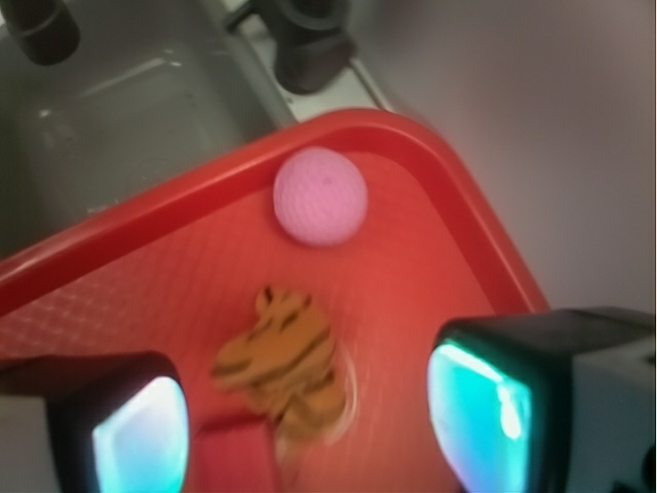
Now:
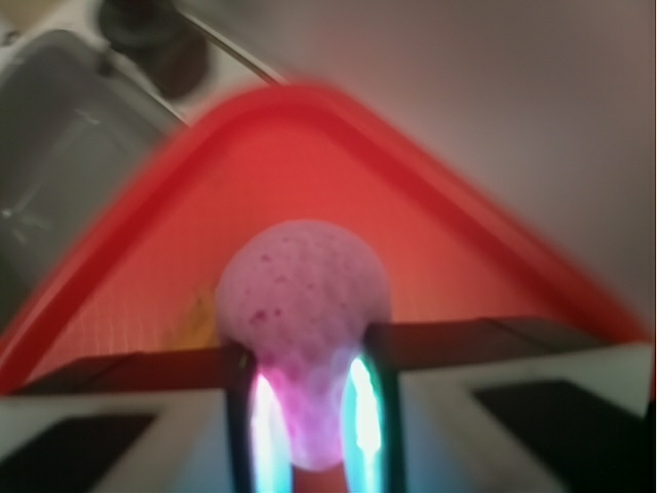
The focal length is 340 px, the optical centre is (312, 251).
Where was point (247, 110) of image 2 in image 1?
[362, 129]
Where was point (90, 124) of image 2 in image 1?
[171, 65]
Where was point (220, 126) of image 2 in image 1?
[331, 132]
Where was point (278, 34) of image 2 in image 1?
[407, 75]
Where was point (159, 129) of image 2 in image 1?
[264, 107]
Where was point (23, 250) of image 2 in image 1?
[45, 155]
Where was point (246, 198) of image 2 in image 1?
hidden
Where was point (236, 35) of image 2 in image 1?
[367, 57]
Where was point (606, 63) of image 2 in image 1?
out of view
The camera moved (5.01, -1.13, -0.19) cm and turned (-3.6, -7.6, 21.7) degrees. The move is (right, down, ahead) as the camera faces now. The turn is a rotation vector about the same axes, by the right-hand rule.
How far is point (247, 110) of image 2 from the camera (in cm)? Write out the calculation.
Match in image 1: (362, 129)
Lens distortion: small
Without the rotation = (362, 129) rotated by (3.6, 7.6, -21.7) degrees = (354, 83)
Disparity in x = 354 - 247 = 107 px
Pixels from centre = 354 - 312 = 42 px
Depth = (focal length * move right - pixels from centre * move ahead) / disparity = (340 * 5.01 - 42 * (-0.19)) / 107 = (1703.4 - (-7.98)) / 107 = 1711.38 / 107 = 16.0 cm
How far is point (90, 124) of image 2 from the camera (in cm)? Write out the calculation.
Match in image 1: (171, 65)
Lens distortion: too large to triangulate
Estimated depth ≈ 23.9 cm
